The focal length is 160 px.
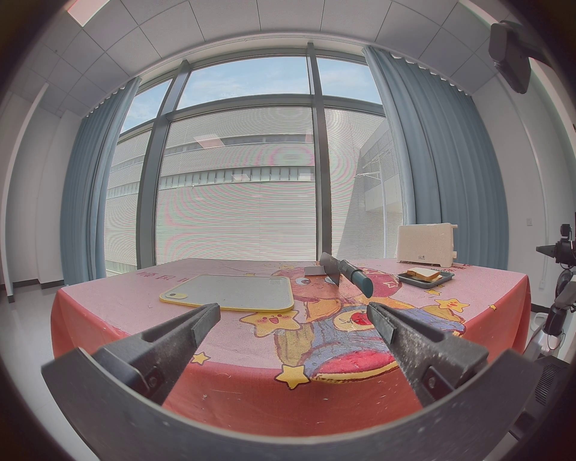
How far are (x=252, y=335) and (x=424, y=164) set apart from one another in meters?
1.308

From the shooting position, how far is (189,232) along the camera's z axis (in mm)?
1116

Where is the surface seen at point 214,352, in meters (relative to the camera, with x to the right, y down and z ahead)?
(-0.079, 0.131, 0.132)

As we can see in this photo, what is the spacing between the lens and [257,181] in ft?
3.613

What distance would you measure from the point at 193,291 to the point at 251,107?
4.745 ft

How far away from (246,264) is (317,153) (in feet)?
2.916

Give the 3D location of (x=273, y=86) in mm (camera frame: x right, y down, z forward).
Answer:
(-136, -1302, 1115)

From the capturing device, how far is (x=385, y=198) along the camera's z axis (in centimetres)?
105.1

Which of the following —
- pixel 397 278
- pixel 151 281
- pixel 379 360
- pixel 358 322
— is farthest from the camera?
pixel 397 278

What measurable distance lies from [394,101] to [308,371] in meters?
1.642

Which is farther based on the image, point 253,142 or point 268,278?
point 253,142

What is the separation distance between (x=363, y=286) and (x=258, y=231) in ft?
3.038

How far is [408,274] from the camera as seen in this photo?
36.2cm

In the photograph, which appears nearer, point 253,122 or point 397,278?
point 397,278

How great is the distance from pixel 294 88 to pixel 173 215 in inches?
60.35

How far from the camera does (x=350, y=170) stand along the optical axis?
1064mm

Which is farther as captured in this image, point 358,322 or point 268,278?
point 268,278

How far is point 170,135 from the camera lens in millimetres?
1152

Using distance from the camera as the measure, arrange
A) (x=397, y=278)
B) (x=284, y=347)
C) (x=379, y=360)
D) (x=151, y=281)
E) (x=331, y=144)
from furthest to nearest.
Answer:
(x=331, y=144) → (x=397, y=278) → (x=151, y=281) → (x=284, y=347) → (x=379, y=360)

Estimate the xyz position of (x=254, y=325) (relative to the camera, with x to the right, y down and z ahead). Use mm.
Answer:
(-46, 132, 195)

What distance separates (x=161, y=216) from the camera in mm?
1137

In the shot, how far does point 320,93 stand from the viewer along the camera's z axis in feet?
3.370

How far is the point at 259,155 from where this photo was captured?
1.105m
